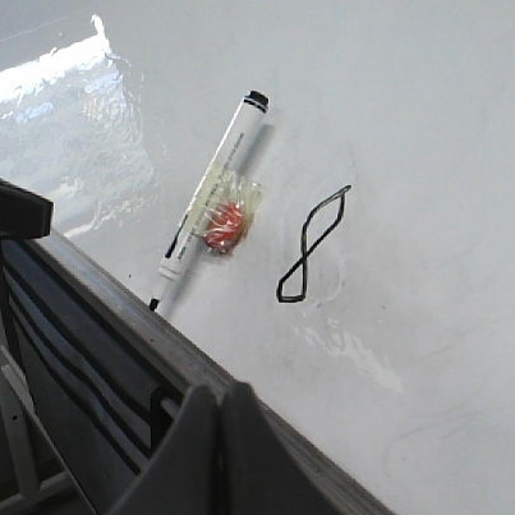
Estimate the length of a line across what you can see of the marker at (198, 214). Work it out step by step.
True size ≈ 14.6 cm
Opposite edges: (151, 309), (261, 93)
Apparent size = √((261 − 151)² + (309 − 93)²) = 242 px
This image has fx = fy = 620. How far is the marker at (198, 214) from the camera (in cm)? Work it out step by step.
Depth = focal length × true size ÷ apparent size = 620 × 14.6 ÷ 242 = 37.4 cm
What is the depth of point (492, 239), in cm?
27.1
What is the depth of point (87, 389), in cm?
61.5
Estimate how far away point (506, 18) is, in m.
0.300
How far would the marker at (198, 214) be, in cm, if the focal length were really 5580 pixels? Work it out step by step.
Depth = focal length × true size ÷ apparent size = 5580 × 14.6 ÷ 242 = 336.6 cm
